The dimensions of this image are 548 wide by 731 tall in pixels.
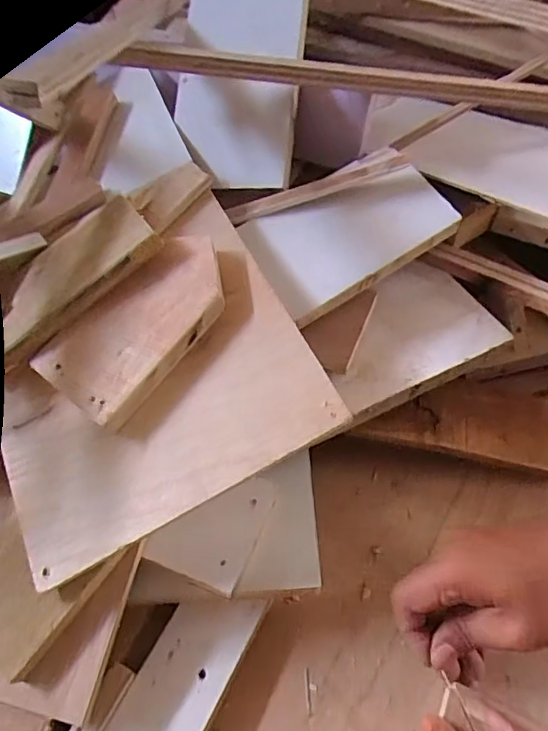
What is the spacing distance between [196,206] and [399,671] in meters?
0.365

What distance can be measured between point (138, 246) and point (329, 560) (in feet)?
0.876

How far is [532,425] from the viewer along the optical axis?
44.8cm

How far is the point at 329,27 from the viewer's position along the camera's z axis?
1.948 ft

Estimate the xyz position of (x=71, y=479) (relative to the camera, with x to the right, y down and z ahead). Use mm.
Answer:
(-132, 75, 352)

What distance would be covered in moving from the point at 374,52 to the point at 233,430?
51.2 centimetres

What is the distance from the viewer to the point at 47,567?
12.97 inches

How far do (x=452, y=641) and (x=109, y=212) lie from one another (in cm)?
37.4

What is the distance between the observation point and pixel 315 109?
0.451 meters

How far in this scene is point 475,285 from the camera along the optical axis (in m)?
0.471

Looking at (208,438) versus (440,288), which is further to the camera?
(440,288)

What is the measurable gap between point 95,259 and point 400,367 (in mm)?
238

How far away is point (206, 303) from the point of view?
1.203 feet

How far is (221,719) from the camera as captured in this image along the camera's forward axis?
1.155 feet

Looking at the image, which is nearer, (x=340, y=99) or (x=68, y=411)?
(x=68, y=411)

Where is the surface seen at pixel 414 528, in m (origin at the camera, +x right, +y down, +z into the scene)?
(0.109, 0.126, 0.418)

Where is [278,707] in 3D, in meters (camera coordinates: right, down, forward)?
(0.003, 0.223, 0.351)

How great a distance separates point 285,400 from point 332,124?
0.269 meters

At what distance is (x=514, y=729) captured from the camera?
322 millimetres

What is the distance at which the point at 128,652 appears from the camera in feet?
1.171

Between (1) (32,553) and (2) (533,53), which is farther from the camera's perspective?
(2) (533,53)

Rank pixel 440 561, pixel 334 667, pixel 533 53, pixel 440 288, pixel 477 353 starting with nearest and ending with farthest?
pixel 440 561
pixel 334 667
pixel 477 353
pixel 440 288
pixel 533 53

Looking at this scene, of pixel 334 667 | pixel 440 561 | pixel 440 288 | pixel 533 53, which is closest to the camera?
pixel 440 561
